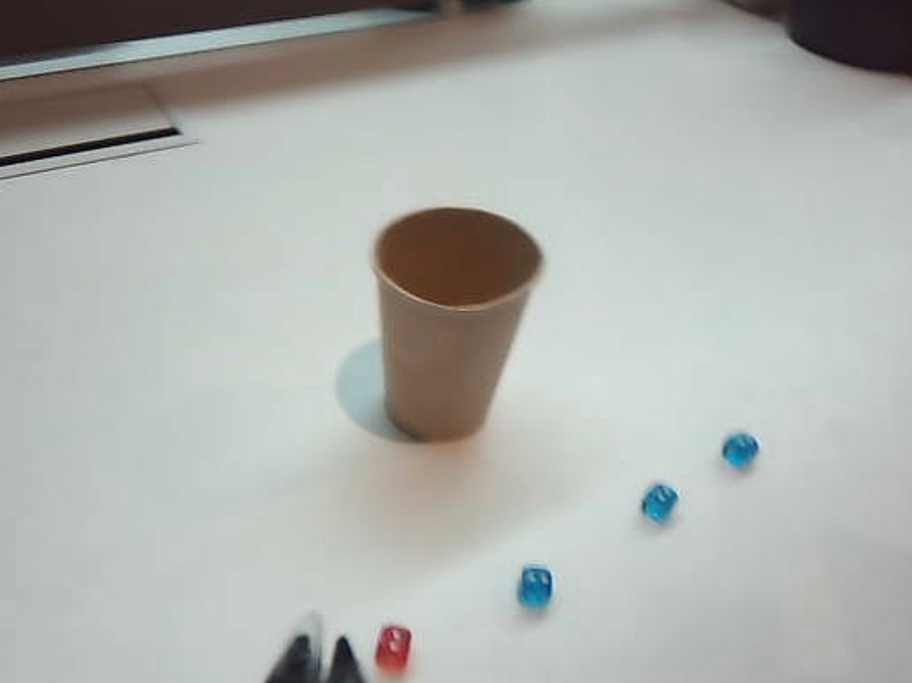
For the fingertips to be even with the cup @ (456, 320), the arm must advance 21.2 cm.
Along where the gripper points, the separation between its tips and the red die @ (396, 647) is 13.5 cm.
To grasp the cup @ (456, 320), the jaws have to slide right.
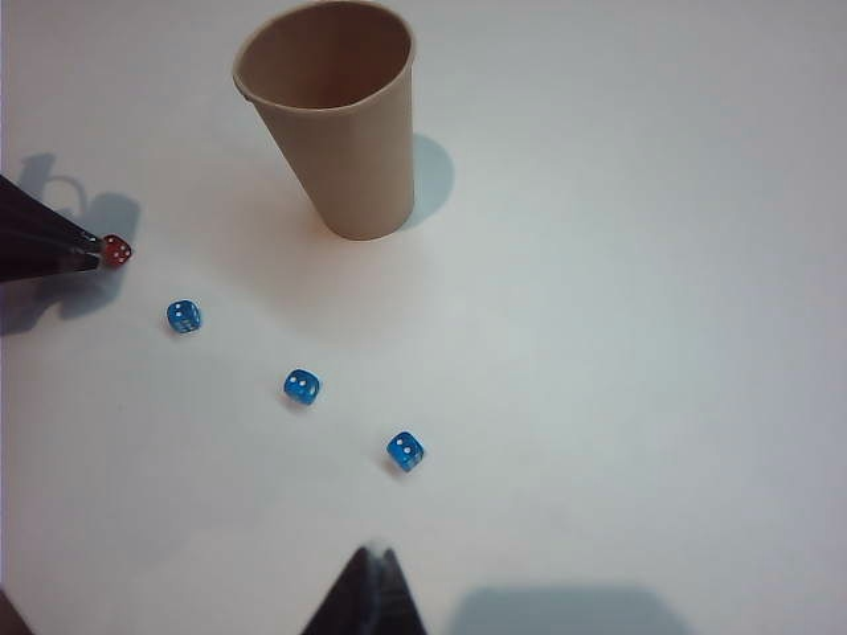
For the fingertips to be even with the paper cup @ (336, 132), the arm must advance 18.2 cm.
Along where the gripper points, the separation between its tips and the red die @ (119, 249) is 22.2 cm.
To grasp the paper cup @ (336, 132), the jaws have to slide left.
